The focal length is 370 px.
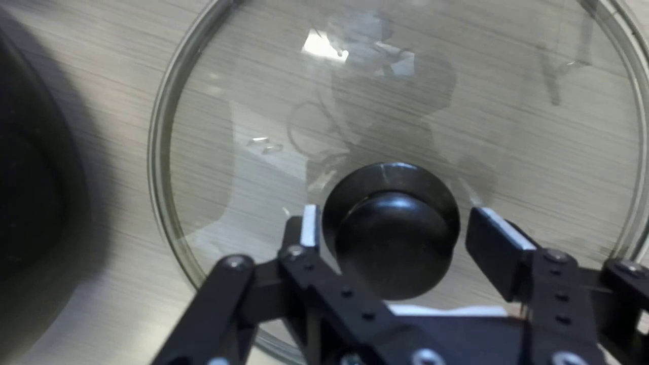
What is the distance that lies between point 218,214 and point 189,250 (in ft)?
0.108

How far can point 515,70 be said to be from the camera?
172 millimetres

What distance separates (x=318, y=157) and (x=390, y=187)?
0.054 meters

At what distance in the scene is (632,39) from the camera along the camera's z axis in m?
0.163

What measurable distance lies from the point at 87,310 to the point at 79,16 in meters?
0.186

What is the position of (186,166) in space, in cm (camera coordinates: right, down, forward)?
(-7.7, -1.0, 20.7)

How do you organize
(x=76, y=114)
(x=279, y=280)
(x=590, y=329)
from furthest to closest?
(x=76, y=114)
(x=279, y=280)
(x=590, y=329)

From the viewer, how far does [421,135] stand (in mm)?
188

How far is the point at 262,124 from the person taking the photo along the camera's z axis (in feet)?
0.637

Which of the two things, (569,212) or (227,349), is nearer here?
(227,349)

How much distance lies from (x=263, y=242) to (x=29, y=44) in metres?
0.160

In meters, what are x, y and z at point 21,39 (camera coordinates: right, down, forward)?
(-0.157, -0.074, 0.191)

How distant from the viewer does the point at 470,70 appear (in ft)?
0.571

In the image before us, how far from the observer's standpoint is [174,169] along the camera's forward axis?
0.684 ft

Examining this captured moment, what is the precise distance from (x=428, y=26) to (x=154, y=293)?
0.736ft

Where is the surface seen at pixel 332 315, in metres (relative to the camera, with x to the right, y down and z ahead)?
(0.002, 0.032, 0.091)

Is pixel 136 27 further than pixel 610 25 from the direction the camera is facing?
Yes

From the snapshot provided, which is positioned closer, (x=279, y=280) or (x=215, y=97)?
(x=279, y=280)

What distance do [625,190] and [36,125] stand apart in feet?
0.947

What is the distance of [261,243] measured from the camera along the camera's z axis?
220mm

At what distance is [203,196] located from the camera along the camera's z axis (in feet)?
0.698

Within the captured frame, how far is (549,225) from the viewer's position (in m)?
0.198

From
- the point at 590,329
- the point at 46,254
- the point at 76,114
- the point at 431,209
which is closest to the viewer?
the point at 590,329
